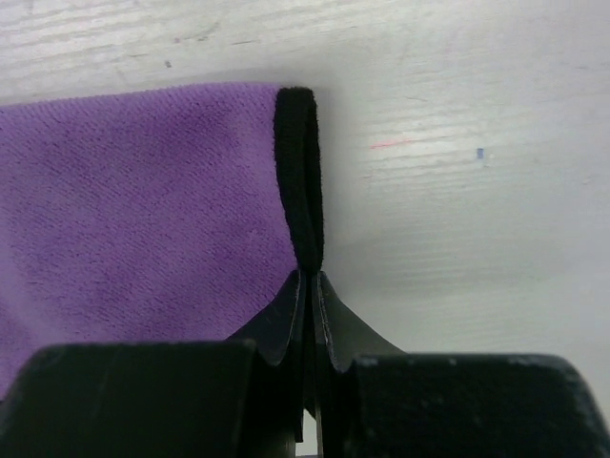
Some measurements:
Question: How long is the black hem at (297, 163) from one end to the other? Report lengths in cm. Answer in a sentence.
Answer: Lengthwise, the black hem at (297, 163) comes in at around 6.4cm.

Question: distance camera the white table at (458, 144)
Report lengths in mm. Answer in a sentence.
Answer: From the viewpoint of this photo, the white table at (458, 144) is 134mm away.

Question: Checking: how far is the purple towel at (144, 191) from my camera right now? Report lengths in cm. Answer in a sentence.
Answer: The z-distance from the camera to the purple towel at (144, 191) is 13.9cm.

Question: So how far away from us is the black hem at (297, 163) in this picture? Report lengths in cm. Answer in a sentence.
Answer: The camera is separated from the black hem at (297, 163) by 12.5cm.

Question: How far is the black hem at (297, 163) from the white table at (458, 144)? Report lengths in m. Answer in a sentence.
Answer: distance from the black hem at (297, 163) to the white table at (458, 144) is roughly 0.059m

